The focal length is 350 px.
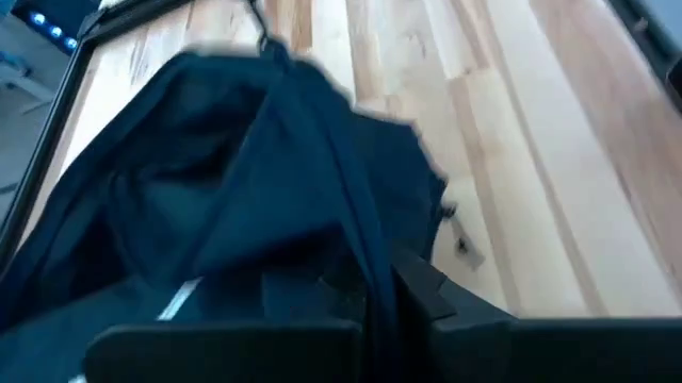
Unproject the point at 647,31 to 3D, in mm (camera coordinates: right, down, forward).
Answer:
(233, -125, 262)

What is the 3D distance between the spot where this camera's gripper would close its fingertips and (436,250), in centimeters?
15.8

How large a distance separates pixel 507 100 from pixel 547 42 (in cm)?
6.5

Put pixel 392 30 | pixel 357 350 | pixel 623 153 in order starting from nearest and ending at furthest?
1. pixel 357 350
2. pixel 623 153
3. pixel 392 30

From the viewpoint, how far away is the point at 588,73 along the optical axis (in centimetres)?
26.5

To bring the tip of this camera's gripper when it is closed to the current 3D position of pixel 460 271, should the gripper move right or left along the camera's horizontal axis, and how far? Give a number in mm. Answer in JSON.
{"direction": "right", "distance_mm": 73}

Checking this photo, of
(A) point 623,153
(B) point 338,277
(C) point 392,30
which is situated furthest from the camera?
(C) point 392,30

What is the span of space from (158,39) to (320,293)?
606 mm

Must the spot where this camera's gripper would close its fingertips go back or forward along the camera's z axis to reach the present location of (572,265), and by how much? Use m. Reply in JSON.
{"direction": "forward", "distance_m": 0.110}

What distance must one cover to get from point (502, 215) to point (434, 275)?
197 mm

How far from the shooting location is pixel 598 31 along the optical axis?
0.276 meters

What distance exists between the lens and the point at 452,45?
32.4 cm

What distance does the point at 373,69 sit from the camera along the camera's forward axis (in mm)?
348

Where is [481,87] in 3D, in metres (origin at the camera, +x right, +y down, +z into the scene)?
(0.118, -0.092, 0.295)

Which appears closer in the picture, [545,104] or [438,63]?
[545,104]

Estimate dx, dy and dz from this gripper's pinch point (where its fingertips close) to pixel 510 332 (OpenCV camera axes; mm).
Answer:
(8, -4, -73)

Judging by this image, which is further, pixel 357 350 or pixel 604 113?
pixel 604 113

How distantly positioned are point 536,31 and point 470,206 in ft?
0.565

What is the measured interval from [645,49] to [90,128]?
0.647 meters

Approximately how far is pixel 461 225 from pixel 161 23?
56.8 centimetres

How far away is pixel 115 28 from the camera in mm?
593

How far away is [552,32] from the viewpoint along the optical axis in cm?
29.1

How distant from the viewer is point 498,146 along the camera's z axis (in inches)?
10.59

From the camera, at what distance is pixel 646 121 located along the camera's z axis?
9.33 inches

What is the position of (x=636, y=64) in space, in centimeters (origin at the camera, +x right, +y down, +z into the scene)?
(21.9, -9.7, 25.5)

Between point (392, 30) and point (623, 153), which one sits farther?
point (392, 30)

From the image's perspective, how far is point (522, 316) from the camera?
0.218 meters
